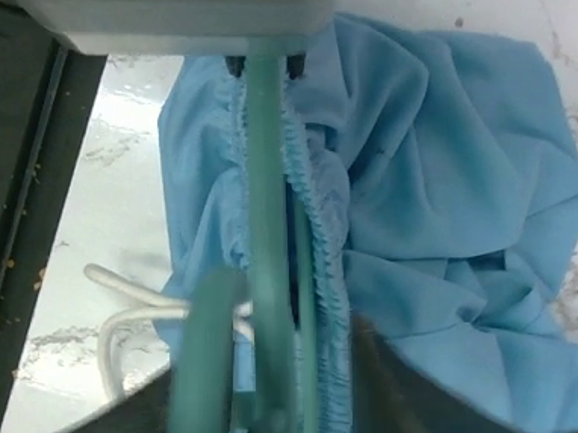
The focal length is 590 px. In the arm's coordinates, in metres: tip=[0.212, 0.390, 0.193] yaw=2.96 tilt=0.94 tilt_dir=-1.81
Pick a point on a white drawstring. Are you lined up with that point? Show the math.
White drawstring: at (155, 306)
Going straight down, the gripper lands at: (269, 313)
Offset right in the picture ~ -0.061 m
Offset up in the picture ~ 0.005 m
Picture right, in the arm's axes = (cos(yaw), sin(yaw)) = (cos(2.96), sin(2.96)) = (-0.984, 0.181)
Picture up, in the arm's axes = (-sin(yaw), cos(yaw)) = (-0.181, -0.984)
Move = offset right * picture right + offset up * picture up = -0.061 * (-0.984, 0.181) + 0.005 * (-0.181, -0.984) = (0.059, -0.016) m
New position = tip + move = (0.212, 0.390) + (0.059, -0.016) = (0.271, 0.374) m
Distance to move = sqrt(0.059**2 + (-0.016)**2) = 0.061 m
Lined up (within 0.02 m)? 0.061 >= 0.02, so no
